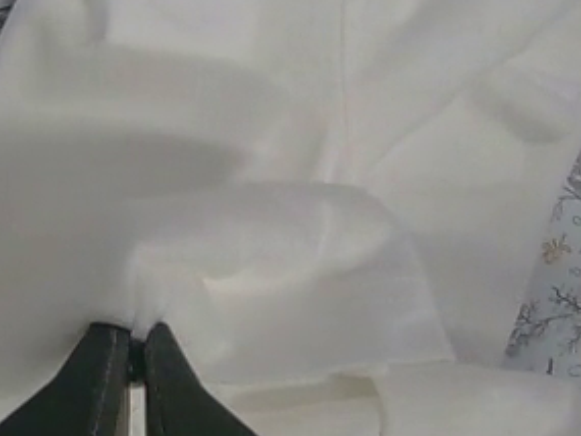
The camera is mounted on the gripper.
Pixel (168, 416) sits 9.3 centimetres from the camera.
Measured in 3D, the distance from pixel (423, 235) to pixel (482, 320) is 5.1 centimetres.
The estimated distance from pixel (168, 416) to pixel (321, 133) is 16.1 centimetres.
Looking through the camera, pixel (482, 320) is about 32.0 centimetres away.
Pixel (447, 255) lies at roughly 30.0 centimetres from the camera.
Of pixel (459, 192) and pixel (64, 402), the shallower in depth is pixel (64, 402).
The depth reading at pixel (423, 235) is 29.0 centimetres.
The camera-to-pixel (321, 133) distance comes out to 24.5 centimetres.
